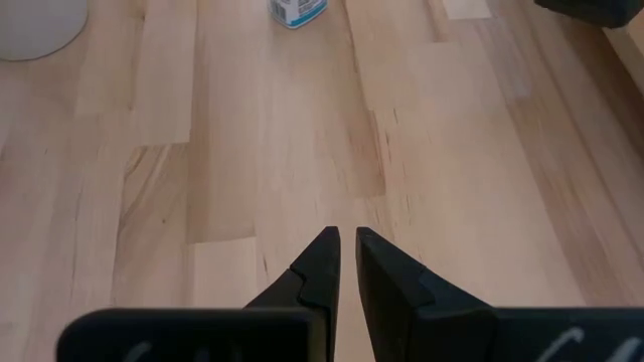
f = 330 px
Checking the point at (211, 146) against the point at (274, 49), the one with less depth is the point at (211, 146).
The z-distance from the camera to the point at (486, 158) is 24.5 centimeters.
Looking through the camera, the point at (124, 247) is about 21.4 centimeters away.
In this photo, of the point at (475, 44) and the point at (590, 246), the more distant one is the point at (475, 44).
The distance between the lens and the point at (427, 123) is 25.6 centimeters.
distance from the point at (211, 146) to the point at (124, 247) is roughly 9.1 centimeters
